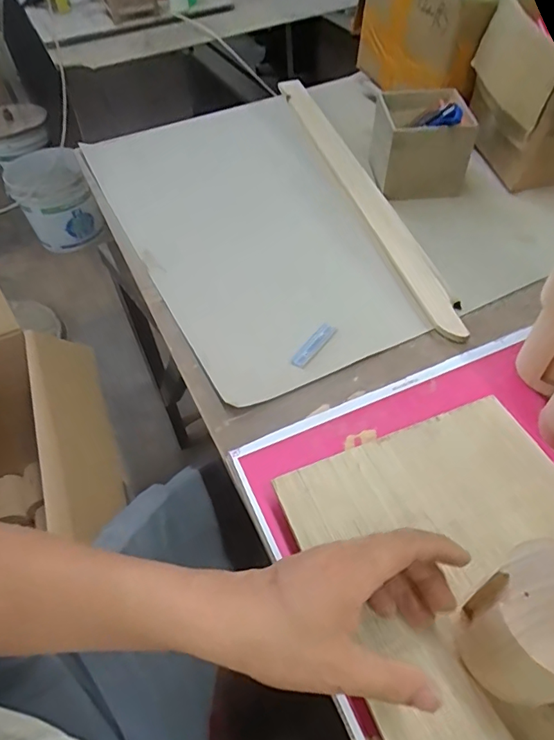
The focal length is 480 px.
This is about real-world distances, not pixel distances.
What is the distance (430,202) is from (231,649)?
0.720 metres

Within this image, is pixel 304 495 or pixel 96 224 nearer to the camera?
pixel 304 495

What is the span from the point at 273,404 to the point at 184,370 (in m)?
0.118

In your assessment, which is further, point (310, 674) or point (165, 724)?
point (165, 724)

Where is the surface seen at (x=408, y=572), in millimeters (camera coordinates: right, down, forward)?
(91, 140, 335)

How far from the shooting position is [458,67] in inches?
30.40

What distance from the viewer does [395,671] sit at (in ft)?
0.918

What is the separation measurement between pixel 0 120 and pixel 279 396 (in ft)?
6.787

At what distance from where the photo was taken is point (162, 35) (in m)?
1.398

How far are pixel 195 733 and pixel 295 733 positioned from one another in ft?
1.648

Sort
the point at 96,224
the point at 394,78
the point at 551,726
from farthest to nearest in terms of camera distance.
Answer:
the point at 96,224 > the point at 394,78 > the point at 551,726

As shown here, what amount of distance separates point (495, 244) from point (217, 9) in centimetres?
114.0

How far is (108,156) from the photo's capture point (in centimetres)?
87.8

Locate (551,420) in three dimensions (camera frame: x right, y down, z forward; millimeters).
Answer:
(271, 50, 478)

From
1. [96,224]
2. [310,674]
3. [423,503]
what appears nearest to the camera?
[310,674]

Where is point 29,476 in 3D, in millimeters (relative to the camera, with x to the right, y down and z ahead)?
(-513, 220, 1000)

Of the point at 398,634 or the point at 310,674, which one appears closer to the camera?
the point at 310,674

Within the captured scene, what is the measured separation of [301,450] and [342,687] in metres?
0.238

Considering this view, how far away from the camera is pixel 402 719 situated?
0.325 m

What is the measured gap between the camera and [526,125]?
670 millimetres

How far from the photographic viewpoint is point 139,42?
54.09 inches

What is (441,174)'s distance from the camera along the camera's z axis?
0.750 metres

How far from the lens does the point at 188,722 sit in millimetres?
455
